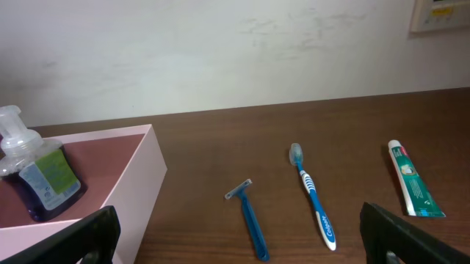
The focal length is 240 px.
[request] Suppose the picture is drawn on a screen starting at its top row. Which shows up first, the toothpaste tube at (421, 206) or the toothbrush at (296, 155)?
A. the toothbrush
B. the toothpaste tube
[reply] A. the toothbrush
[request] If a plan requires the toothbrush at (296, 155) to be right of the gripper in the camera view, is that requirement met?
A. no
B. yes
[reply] B. yes
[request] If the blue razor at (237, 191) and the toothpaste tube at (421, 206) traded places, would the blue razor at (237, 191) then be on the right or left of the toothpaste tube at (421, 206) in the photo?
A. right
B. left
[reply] A. right
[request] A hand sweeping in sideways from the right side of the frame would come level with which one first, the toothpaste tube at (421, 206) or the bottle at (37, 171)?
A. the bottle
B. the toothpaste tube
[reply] B. the toothpaste tube
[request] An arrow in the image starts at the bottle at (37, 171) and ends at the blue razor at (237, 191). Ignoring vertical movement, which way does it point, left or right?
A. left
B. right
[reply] B. right
